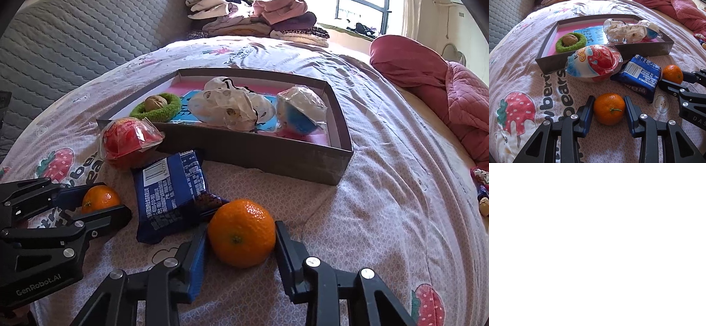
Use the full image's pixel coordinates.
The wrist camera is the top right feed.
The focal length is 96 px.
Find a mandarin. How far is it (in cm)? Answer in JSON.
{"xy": [609, 108], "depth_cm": 9.4}
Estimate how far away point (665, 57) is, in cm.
19.6
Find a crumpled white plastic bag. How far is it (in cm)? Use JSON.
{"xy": [624, 31], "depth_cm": 16.6}
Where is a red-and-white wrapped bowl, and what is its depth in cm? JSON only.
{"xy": [593, 64], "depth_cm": 10.5}
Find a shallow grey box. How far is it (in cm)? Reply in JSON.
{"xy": [650, 49], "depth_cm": 18.2}
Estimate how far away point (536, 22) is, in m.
0.348
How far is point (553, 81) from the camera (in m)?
0.135
